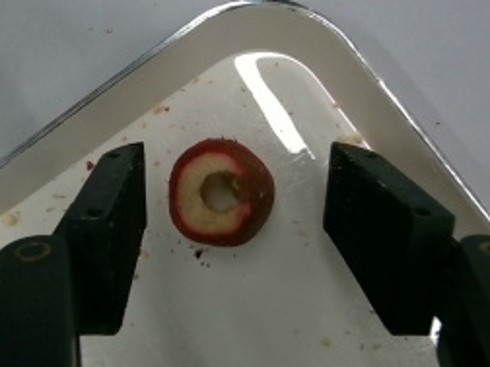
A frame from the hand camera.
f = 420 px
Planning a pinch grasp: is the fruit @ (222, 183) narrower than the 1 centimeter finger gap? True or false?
false
